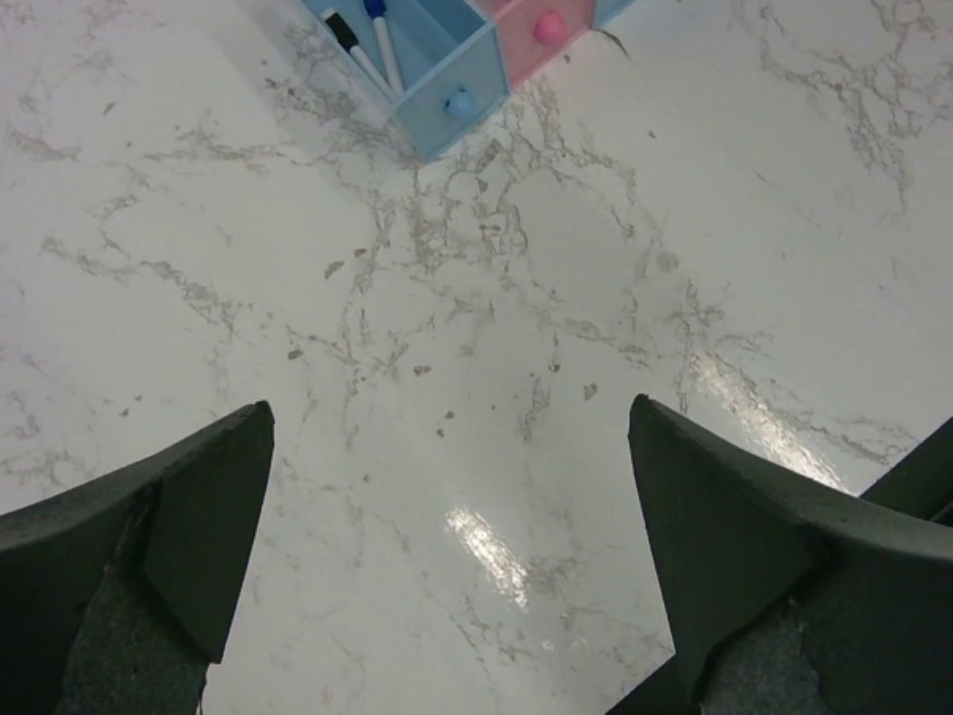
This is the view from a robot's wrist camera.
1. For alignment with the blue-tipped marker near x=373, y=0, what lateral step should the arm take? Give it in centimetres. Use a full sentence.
I need to move sideways to line up with the blue-tipped marker near x=373, y=0, and the move is 5.4cm to the left.
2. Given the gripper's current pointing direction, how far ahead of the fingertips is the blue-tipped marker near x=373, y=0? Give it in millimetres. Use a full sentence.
Depth-wise, along the approach, the blue-tipped marker near x=373, y=0 lies in front of the fingers by 373mm.
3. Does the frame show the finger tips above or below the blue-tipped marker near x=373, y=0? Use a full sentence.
The finger tips appear below the blue-tipped marker near x=373, y=0 in the frame.
